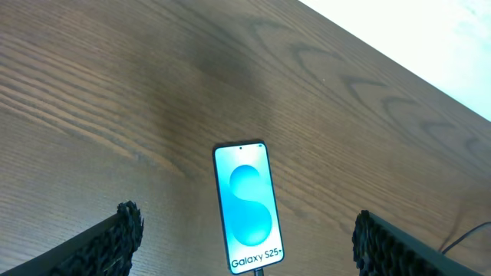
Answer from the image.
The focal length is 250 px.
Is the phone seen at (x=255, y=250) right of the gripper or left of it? right
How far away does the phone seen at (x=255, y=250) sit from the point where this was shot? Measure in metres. 0.309 m
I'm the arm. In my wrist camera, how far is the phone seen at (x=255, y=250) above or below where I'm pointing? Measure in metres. 0.189 m down
